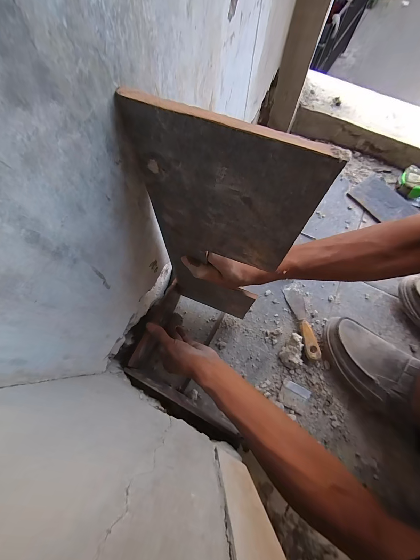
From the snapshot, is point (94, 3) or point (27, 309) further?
point (27, 309)

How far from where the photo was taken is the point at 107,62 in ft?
0.421

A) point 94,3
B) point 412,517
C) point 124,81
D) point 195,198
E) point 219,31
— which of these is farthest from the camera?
point 412,517

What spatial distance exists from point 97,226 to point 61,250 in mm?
36

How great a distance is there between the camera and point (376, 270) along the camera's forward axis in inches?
12.05

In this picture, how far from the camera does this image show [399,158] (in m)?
0.623

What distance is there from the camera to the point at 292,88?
0.557 m

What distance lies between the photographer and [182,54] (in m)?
0.186

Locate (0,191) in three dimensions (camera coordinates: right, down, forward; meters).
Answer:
(-0.097, -0.041, 0.105)

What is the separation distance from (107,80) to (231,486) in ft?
0.975

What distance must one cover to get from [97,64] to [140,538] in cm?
22.7

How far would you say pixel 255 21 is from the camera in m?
0.290

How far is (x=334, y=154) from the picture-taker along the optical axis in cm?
12.2

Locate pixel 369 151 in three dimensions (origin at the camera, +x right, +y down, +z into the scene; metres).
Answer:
(0.448, -0.362, 0.643)

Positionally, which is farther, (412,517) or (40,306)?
(412,517)

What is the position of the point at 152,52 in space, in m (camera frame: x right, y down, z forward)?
(-0.039, -0.156, 0.156)

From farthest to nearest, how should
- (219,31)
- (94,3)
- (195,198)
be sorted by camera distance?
(219,31)
(195,198)
(94,3)

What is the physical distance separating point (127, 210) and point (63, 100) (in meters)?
0.092

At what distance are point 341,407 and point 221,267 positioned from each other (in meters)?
0.368

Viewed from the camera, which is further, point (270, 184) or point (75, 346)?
point (75, 346)

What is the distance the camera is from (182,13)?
0.165 meters

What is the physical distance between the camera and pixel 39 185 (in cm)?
12.2

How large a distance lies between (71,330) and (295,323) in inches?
16.39
